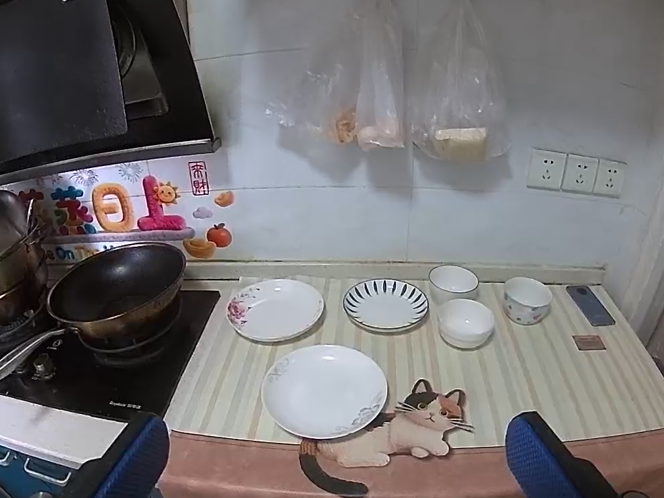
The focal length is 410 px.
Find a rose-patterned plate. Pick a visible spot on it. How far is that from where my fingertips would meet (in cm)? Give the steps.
Where the fingertips would meet: pixel (332, 398), depth ≈ 13.1 cm
Rose-patterned plate: pixel (275, 309), depth ≈ 89.2 cm
Ahead = object depth - fingertip depth = 89.2 - 13.1 = 76.1 cm
Right of the fingertips ≈ -12.5 cm
Down from the fingertips ≈ 0.5 cm
Total distance = √(ahead² + right² + down²) = √(76.1² + (-12.5)² + 0.5²) = 77.1 cm
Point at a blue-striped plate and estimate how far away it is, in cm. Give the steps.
Position in the image: (386, 306)
Edge pixels: (343, 306), (429, 306)
Size in pixels = 429 - 343 = 86 px
Real size ≈ 18.9 cm
Distance = focal length × real size / size in pixels = 410 × 18.9 / 86 = 90.1 cm
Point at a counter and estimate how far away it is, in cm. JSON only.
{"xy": [534, 375], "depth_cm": 69.7}
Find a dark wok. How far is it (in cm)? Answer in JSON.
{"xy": [117, 294], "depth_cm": 80.8}
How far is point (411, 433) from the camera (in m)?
0.614
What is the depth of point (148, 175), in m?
0.865
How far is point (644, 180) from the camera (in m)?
0.761
